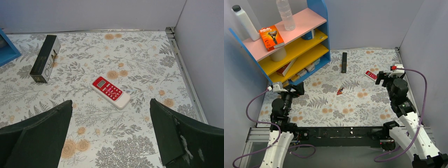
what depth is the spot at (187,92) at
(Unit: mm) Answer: 452
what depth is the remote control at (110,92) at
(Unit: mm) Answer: 426
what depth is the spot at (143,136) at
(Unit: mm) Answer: 374
